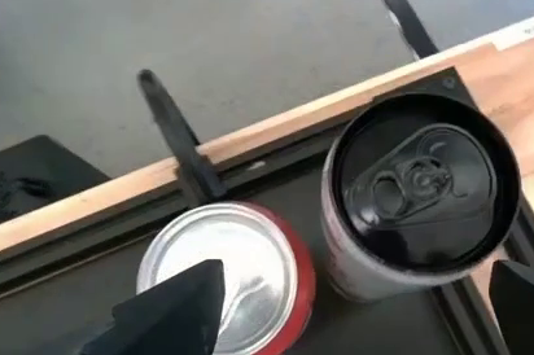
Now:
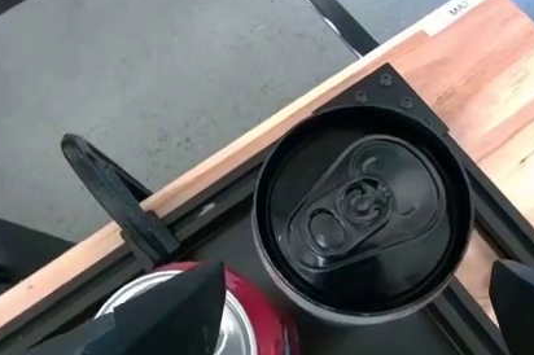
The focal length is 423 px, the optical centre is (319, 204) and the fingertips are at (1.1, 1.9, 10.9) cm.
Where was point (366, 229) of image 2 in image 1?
[422, 202]
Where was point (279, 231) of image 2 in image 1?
[346, 186]
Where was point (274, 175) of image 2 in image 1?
[352, 138]
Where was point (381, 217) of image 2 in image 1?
[438, 194]
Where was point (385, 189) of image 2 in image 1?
[446, 172]
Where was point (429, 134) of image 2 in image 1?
[496, 133]
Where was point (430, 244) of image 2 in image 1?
[475, 227]
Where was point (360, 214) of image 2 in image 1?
[421, 188]
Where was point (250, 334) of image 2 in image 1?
[292, 274]
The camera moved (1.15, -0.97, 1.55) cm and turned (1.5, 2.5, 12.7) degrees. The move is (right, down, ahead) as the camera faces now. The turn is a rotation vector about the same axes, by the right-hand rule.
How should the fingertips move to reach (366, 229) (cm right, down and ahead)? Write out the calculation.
Match in image 1: (422, 202)
Lens distortion: small
Without the rotation = (422, 202) rotated by (-1.5, -2.5, -12.7) degrees = (401, 193)
Shift in y = 193 - 229 = -36 px
Pixels from centre = 193 - 204 = -11 px
Depth = (focal length * move down - pixels from centre * move ahead) / shift = (423 * (-0.97) - (-11) * 1.55) / (-36) = (-410.31 - (-17.05)) / (-36) = -393.26 / (-36) = 10.9 cm
Right of the camera = (x - centre x) * depth / focal length = (366 - 319) * 10.9 / 423 = 1.2 cm
Down from the camera = (y - centre y) * depth / focal length = (229 - 204) * 10.9 / 423 = 0.6 cm
From the fingertips = (right, down, depth) - fingertips = (1.2, 0.6, 10.9) - (1.1, 1.9, 10.9) = (0.1, -1.3, 0.0) cm
Between the fingers? maybe
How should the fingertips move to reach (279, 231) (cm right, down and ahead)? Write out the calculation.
Match in image 1: (346, 186)
Lens distortion: small
Without the rotation = (346, 186) rotated by (-1.5, -2.5, -12.7) degrees = (324, 194)
Shift in x = 324 - 279 = 45 px
Pixels from centre = 324 - 319 = 5 px
Depth = (focal length * move right - pixels from centre * move ahead) / shift = (423 * 1.15 - 5 * 1.55) / 45 = (486.45 - 7.75) / 45 = 478.7 / 45 = 10.6 cm
Right of the camera = (x - centre x) * depth / focal length = (279 - 319) * 10.6 / 423 = -1.0 cm
Down from the camera = (y - centre y) * depth / focal length = (231 - 204) * 10.6 / 423 = 0.7 cm
From the fingertips = (right, down, depth) - fingertips = (-1.0, 0.7, 10.6) - (1.1, 1.9, 10.9) = (-2.1, -1.2, -0.3) cm
Between the fingers? maybe
